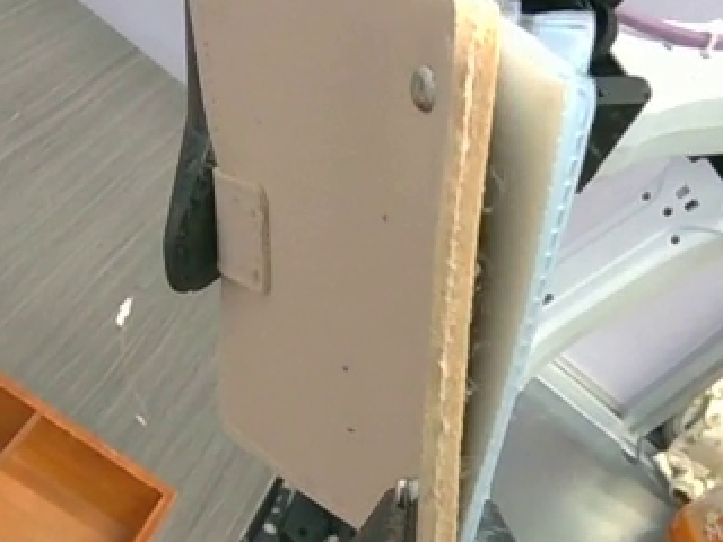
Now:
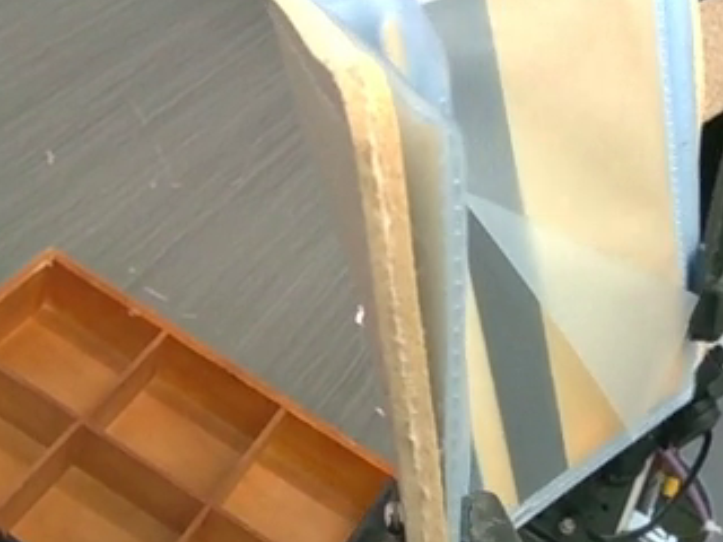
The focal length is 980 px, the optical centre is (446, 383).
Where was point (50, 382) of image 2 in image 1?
out of view
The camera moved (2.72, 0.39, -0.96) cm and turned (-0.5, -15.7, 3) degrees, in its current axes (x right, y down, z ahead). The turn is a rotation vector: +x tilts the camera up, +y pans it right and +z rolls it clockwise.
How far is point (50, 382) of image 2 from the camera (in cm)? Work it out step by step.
In image 1: out of view, so can't triangulate
Depth by eye ≈ 58.1 cm
